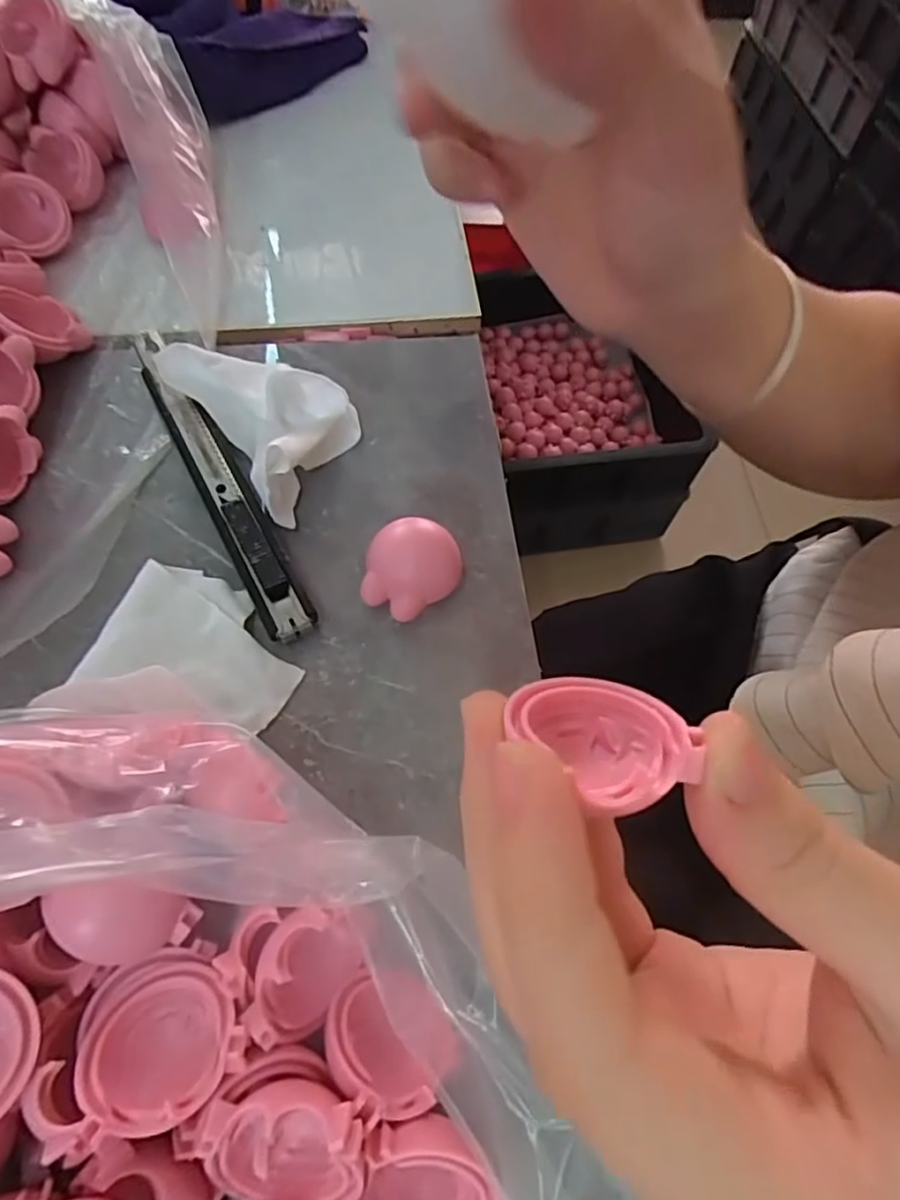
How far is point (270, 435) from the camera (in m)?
0.205
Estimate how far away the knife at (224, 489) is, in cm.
21.3
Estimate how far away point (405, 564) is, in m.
0.195
